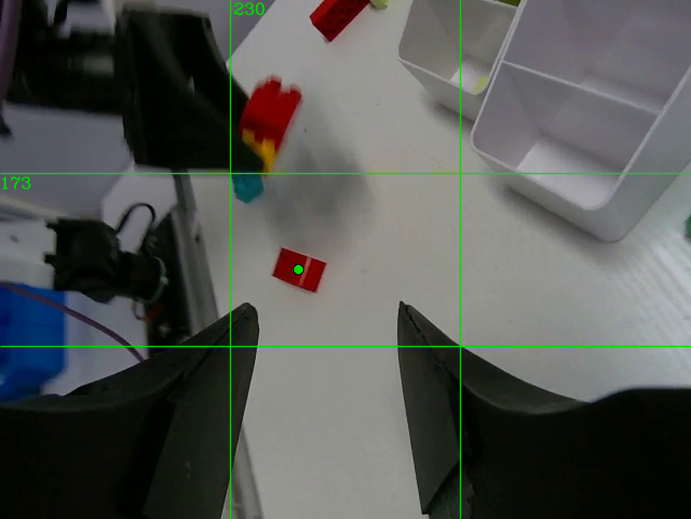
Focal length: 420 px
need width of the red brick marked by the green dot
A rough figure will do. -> 3cm
